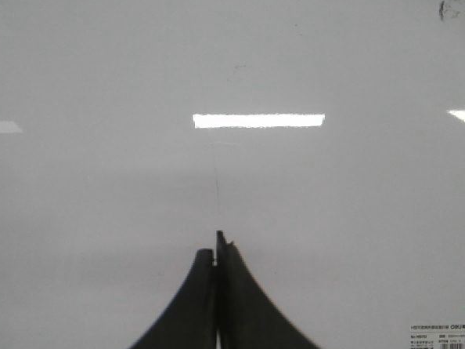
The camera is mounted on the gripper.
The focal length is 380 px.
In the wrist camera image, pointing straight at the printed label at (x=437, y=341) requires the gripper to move down.
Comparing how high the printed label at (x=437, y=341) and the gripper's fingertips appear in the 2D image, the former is lower.
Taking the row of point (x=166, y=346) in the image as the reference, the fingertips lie above it.
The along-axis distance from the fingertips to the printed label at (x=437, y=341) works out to 0.15 m.
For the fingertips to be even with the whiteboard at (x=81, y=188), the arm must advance 0.19 m.
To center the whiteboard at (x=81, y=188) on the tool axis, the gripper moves 0.11 m to the left and 0.05 m down.
